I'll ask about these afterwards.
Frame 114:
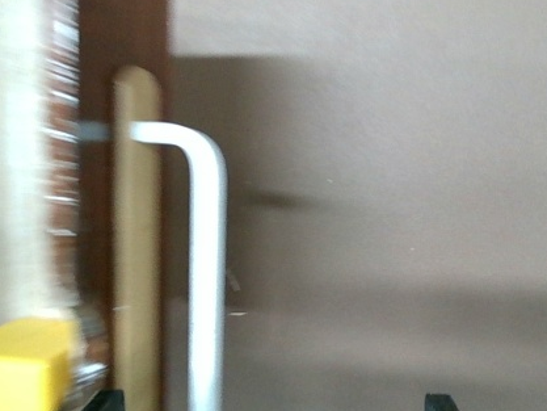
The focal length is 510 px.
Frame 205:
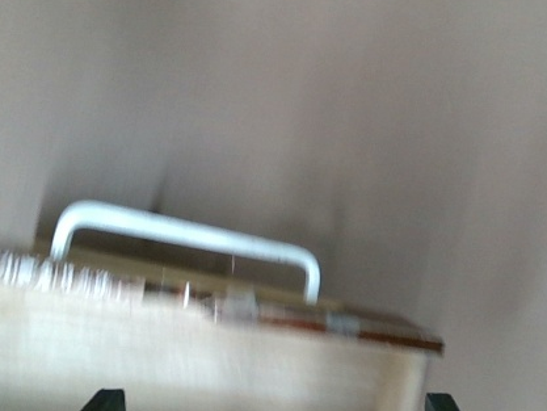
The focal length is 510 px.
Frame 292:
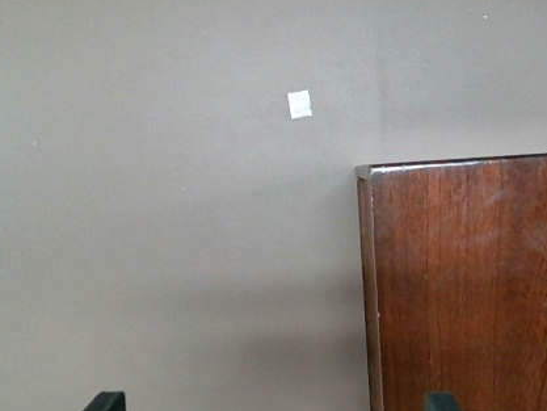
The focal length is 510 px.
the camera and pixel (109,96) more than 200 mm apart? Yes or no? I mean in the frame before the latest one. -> Yes.
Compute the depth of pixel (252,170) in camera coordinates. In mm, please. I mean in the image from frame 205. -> Pixel (252,170) sits about 480 mm away.
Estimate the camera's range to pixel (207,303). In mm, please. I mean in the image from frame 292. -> Its depth is about 605 mm.
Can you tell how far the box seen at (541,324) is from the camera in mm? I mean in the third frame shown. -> About 366 mm from the camera.
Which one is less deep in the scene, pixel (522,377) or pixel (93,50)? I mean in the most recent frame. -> The nearer one is pixel (522,377).
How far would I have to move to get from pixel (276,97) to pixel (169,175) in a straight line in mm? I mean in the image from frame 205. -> About 122 mm apart.
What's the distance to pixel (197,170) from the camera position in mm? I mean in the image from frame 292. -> Maybe 596 mm.
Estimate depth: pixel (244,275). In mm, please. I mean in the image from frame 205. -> Roughly 481 mm.
